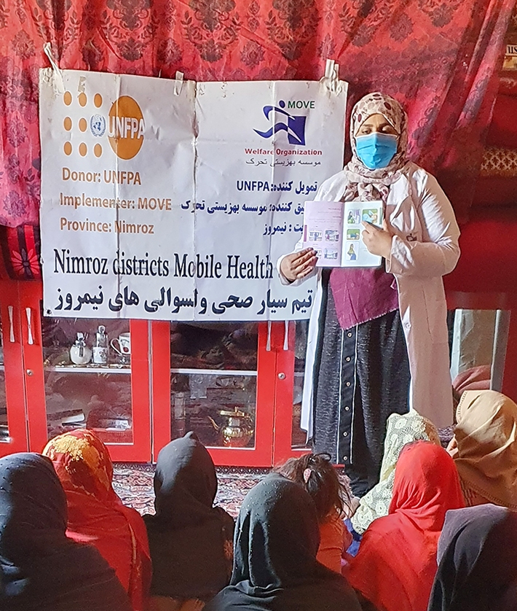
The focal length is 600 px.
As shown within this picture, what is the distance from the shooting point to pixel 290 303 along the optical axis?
2135 mm

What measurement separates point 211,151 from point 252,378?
868 millimetres

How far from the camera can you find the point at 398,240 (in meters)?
1.74

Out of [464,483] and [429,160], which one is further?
[429,160]

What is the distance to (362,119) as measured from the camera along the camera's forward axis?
5.89 feet

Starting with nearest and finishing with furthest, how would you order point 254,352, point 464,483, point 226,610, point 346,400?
point 226,610 → point 464,483 → point 346,400 → point 254,352

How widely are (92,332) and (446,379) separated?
4.26 feet

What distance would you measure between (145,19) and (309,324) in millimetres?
1152

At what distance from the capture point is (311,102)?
6.49 ft

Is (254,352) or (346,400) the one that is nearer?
(346,400)

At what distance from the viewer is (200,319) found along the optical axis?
215 centimetres

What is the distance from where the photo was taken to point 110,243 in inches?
81.8

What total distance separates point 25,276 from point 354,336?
3.92 feet

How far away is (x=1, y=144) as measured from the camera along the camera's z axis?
6.67 ft

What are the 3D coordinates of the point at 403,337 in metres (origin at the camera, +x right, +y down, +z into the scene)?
(0.45, 0.10, 1.86)

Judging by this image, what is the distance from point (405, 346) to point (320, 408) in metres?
0.35

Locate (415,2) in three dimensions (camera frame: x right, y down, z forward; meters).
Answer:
(0.50, -0.96, 1.88)

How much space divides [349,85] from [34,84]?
3.45ft

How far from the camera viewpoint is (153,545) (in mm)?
1294

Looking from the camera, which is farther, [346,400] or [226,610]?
[346,400]

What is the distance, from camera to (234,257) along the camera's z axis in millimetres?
2094

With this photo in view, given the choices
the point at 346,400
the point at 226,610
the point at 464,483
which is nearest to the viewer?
the point at 226,610

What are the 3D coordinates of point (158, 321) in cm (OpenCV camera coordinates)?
(-37, 6, 219)
